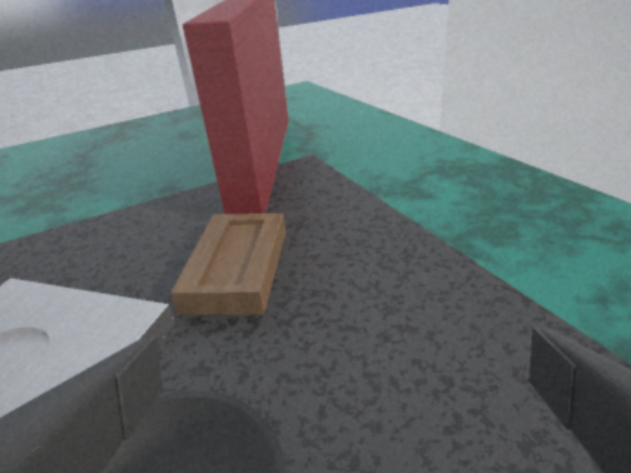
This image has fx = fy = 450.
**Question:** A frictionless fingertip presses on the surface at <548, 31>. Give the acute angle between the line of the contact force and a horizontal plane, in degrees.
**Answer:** 0°

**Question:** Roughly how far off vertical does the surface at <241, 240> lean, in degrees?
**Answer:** 90°

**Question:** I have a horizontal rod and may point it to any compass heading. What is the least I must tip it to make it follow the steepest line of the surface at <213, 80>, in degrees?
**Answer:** 90°

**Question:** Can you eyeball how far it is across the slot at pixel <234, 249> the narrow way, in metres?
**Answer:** 0.02 m

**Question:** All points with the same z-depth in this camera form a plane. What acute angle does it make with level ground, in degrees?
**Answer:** 57°

